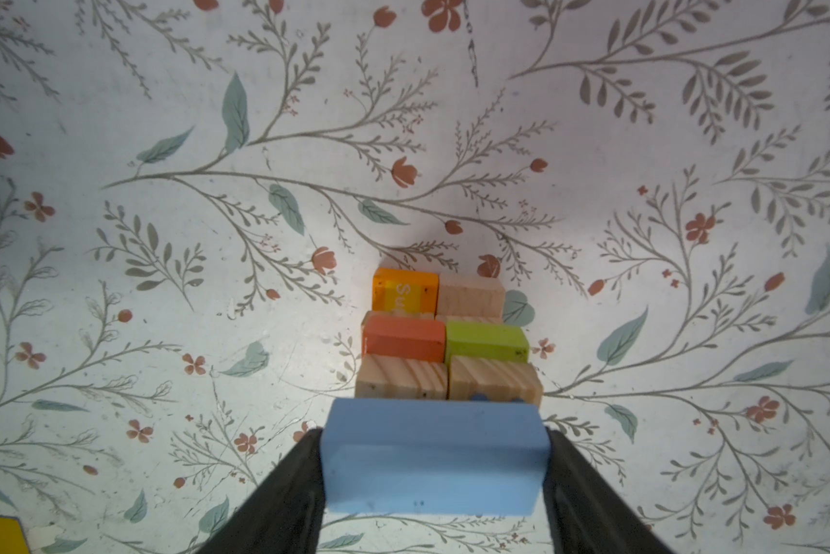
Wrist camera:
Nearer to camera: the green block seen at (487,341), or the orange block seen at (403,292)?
The green block
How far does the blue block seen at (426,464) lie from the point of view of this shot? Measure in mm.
85 mm
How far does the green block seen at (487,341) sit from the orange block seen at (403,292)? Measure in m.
0.044 m
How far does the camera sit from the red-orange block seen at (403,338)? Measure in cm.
11.4 cm
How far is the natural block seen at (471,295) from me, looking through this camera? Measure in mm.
141 mm
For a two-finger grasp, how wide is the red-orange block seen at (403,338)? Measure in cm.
1.5 cm
